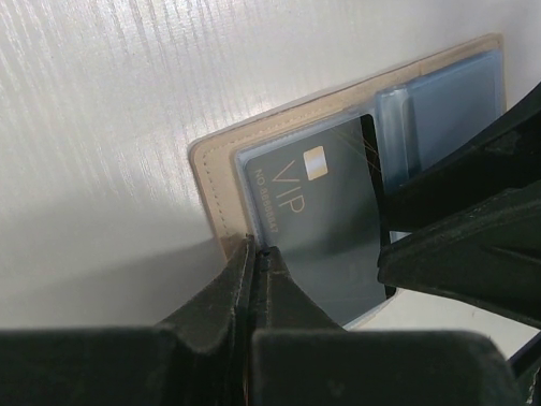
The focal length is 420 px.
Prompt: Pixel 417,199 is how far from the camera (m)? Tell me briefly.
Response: 0.167 m.

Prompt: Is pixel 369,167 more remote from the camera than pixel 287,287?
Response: yes

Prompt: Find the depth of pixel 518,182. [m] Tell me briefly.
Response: Around 0.156 m.

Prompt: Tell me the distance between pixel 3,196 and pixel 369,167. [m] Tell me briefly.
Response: Best guess: 0.121 m.

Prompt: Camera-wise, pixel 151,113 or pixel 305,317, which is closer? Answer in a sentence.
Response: Pixel 305,317 is in front.

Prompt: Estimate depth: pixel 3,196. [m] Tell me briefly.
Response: Estimated at 0.111 m.

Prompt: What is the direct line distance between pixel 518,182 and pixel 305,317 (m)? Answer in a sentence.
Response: It comes to 0.119 m.

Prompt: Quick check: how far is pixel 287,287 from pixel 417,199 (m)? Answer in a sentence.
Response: I get 0.089 m.

